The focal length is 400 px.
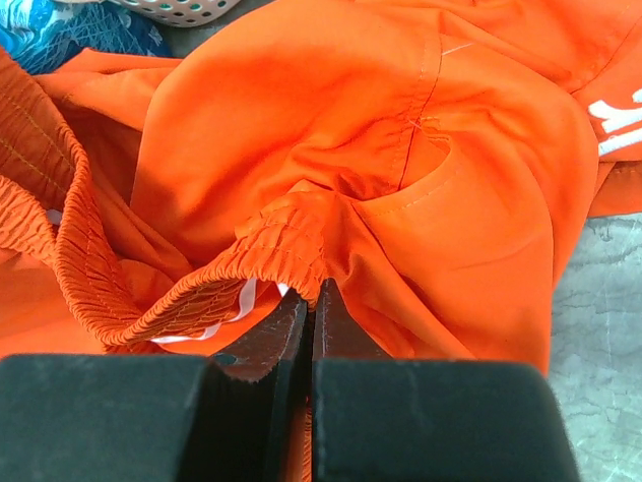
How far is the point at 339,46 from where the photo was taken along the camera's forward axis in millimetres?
164

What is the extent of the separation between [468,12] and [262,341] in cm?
19.7

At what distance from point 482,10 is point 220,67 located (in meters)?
0.134

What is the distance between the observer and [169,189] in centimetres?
20.0

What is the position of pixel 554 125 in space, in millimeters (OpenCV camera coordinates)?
(100, -49, 167)

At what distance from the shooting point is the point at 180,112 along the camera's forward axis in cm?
17.9

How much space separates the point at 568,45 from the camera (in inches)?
7.20

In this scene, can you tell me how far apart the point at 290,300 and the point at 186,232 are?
0.116 metres

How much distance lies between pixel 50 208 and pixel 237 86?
10.0 centimetres

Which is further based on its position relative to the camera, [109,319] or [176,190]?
[176,190]

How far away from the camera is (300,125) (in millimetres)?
192

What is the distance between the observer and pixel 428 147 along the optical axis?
0.190 meters

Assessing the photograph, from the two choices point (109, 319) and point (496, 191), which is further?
point (496, 191)

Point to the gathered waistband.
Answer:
(251,255)

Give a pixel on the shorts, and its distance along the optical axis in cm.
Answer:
(424, 148), 19.1 cm

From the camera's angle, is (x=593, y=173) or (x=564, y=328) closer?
(x=593, y=173)

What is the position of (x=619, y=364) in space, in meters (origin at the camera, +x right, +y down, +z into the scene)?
(0.145, 0.060, 0.189)

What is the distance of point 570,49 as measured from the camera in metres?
0.183

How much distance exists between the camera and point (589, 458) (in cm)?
19.4
